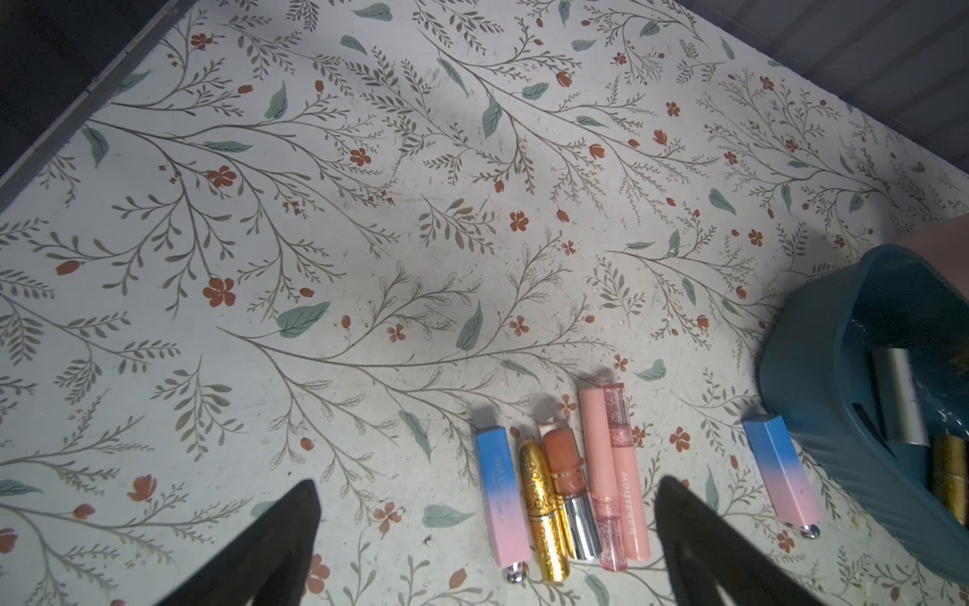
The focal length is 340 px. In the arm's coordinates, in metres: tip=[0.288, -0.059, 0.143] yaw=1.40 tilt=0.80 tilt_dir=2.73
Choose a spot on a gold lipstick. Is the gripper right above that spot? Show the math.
Gold lipstick: at (536, 478)
Where the gripper would land: (435, 450)
Gap right in the image ≈ 0.060 m
Gap up in the image ≈ -0.015 m
Image right, in the arm's axes = (cos(yaw), sin(yaw)) = (cos(1.40), sin(1.40)) = (0.170, 0.985)
Image up, in the arm's axes = (-sin(yaw), cos(yaw)) = (-0.985, 0.170)
Move = gap right × image right + gap up × image up = 0.060 × (0.170, 0.985) + (-0.015) × (-0.985, 0.170) = (0.025, 0.057) m
New position = tip + move = (0.288, -0.059) + (0.025, 0.057) = (0.313, -0.002) m
Length of the move = √(0.025² + 0.057²) = 0.062 m
Lined up (within 0.02 m)? 0.062 ≥ 0.02, so no
